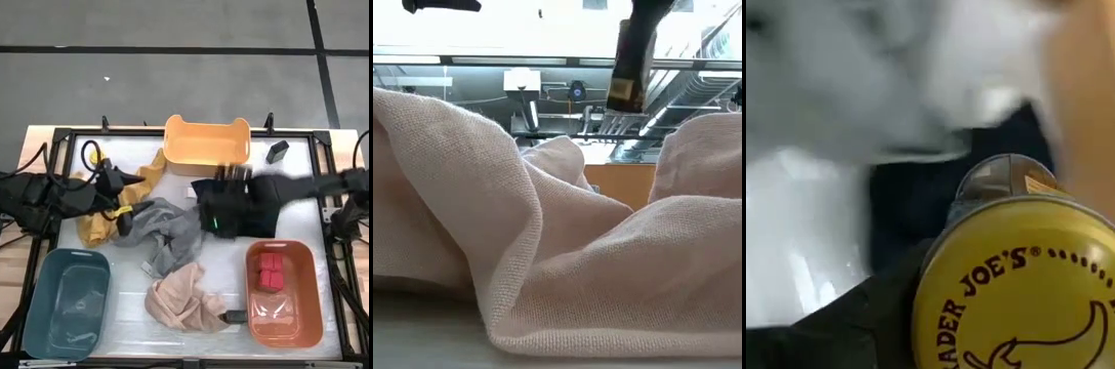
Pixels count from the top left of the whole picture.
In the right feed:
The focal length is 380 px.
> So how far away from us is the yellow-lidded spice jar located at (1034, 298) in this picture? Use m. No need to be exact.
0.06 m
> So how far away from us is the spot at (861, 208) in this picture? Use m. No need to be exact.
0.32 m
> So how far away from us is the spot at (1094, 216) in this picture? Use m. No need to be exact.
0.07 m
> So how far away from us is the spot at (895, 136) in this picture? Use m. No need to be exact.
0.28 m
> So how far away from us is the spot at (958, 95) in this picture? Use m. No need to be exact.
0.34 m
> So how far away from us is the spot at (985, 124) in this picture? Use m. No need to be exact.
0.35 m
